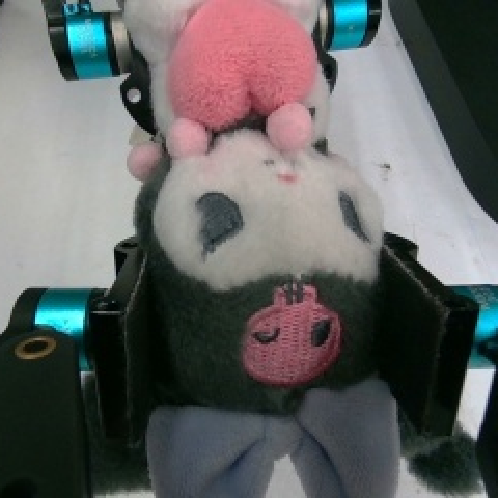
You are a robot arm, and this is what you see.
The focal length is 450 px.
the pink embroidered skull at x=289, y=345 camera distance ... 7 centimetres.
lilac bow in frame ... Yes.
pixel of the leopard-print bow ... Leopard-print bow not found.
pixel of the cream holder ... No cream holder visible.
